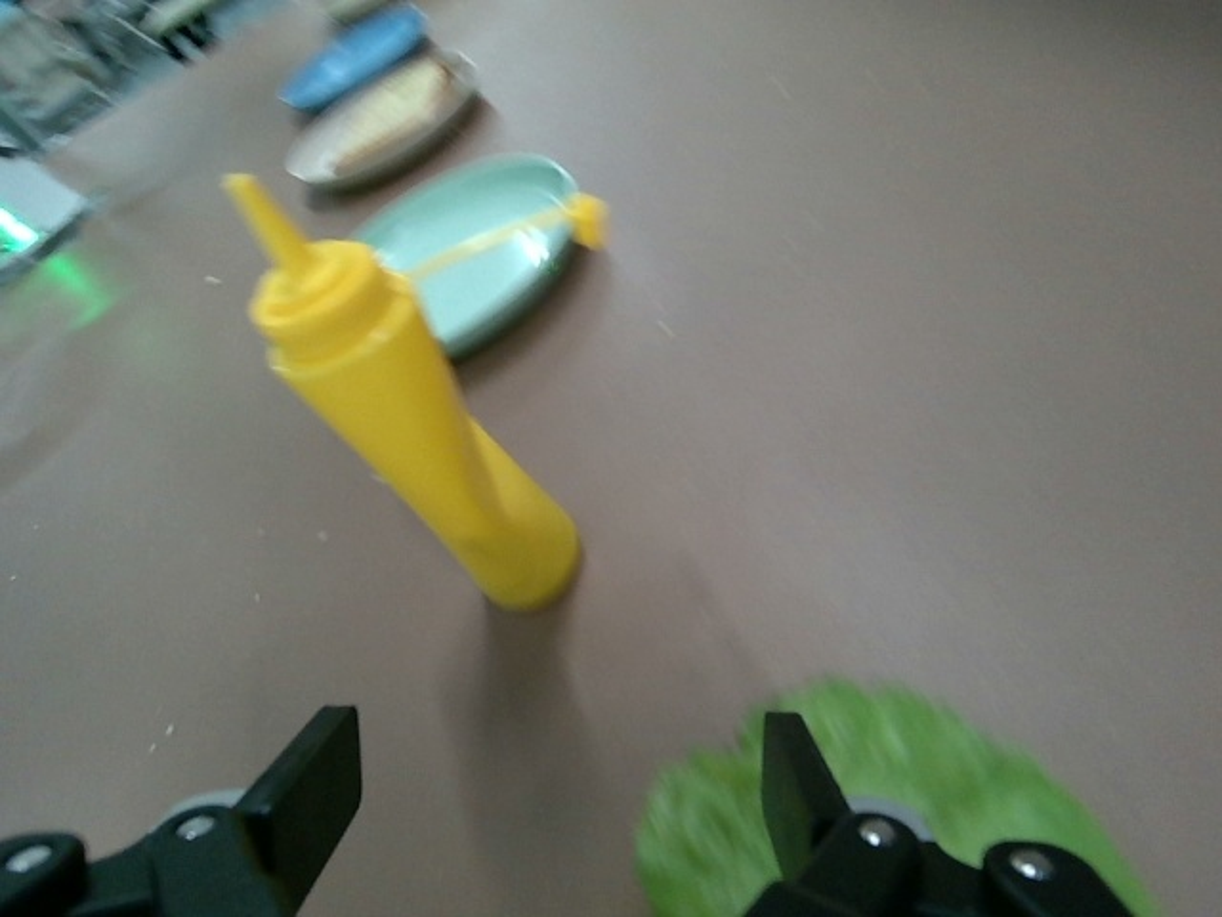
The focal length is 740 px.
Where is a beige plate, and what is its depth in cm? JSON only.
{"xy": [316, 157], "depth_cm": 71.8}
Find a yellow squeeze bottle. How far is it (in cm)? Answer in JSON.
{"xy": [340, 323], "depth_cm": 19.6}
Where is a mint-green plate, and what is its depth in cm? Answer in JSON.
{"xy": [493, 295], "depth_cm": 44.0}
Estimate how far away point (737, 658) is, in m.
0.25
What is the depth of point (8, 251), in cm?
95.4
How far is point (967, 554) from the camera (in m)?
0.24
